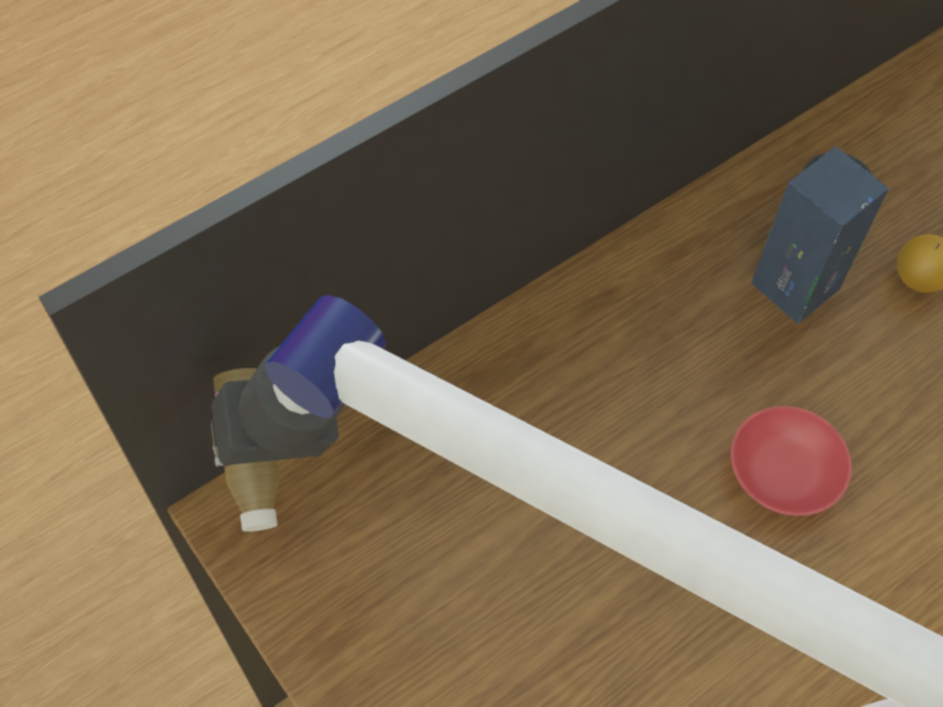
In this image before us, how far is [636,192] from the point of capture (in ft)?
4.711

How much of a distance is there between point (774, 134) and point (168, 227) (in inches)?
32.74

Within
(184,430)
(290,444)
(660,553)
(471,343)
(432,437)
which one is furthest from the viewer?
(471,343)

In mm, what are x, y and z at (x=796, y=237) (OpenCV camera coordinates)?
(335, -120, 1321)

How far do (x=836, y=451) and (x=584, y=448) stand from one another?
25.8 cm

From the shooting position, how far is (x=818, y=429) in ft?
4.364

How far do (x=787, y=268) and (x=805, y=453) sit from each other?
198mm

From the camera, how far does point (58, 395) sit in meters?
2.293

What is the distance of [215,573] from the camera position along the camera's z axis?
1270 millimetres

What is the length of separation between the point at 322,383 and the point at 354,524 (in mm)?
475

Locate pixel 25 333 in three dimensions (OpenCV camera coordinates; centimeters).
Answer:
(-82.1, -3.7, 235.5)

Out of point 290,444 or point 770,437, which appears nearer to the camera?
point 290,444

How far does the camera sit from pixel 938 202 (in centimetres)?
149.8

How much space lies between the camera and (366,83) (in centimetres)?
265.2

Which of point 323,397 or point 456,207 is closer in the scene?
point 323,397

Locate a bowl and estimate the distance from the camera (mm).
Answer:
(791, 461), 1330 mm

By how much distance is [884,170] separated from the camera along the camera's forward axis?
152.1 centimetres

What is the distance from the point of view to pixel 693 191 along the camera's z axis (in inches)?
59.18
